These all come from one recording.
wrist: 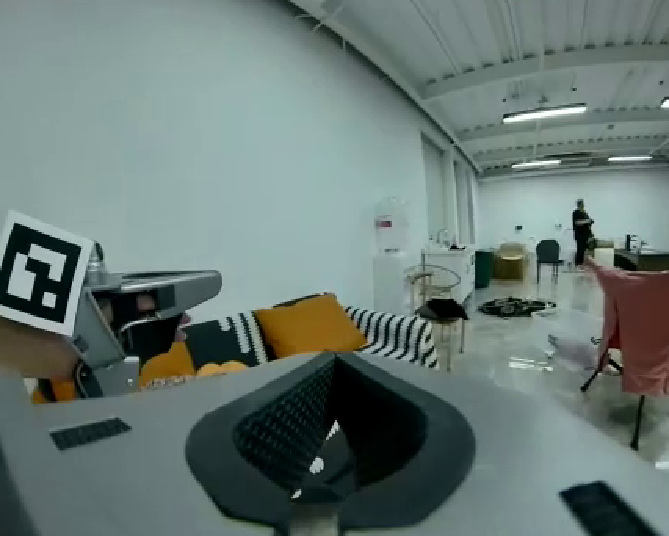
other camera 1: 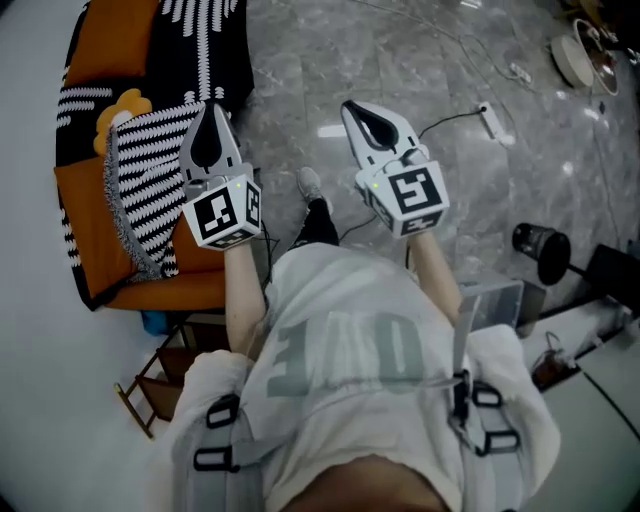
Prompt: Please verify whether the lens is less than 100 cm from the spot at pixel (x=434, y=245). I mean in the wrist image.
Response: Nope.

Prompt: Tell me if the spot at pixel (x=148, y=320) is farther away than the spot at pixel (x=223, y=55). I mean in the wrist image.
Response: Nope.

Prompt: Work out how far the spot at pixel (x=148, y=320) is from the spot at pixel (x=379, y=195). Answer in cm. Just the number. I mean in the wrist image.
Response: 205.1

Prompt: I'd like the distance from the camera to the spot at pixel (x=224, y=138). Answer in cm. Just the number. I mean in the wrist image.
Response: 100.3

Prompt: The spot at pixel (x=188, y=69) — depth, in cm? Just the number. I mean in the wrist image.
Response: 79.7

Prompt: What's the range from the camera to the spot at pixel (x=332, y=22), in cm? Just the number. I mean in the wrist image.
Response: 120.6

